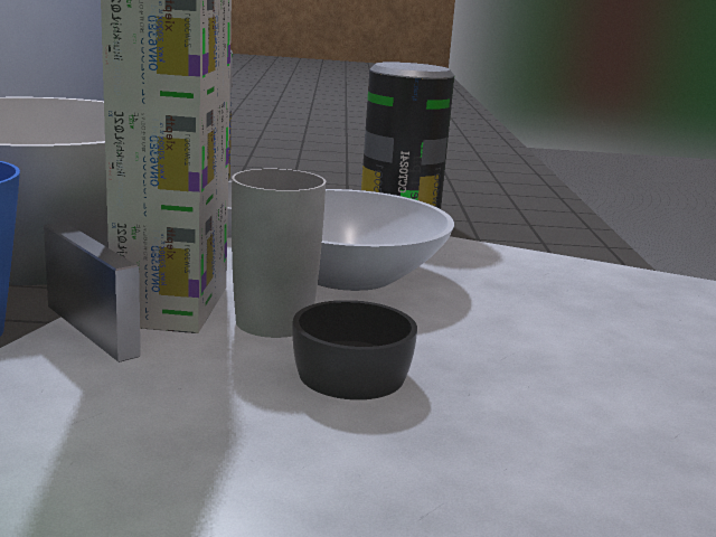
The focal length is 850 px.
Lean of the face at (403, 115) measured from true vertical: 0°
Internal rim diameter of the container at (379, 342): 5cm
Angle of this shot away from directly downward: 71°
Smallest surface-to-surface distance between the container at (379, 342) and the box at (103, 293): 8cm
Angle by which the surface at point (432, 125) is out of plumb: 0°
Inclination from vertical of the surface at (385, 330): 6°
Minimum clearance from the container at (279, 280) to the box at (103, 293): 6cm
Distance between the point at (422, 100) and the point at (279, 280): 25cm
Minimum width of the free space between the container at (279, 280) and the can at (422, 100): 19cm
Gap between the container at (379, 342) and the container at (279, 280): 2cm
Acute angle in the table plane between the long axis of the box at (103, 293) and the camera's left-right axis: 49°
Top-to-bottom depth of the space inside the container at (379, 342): 2cm
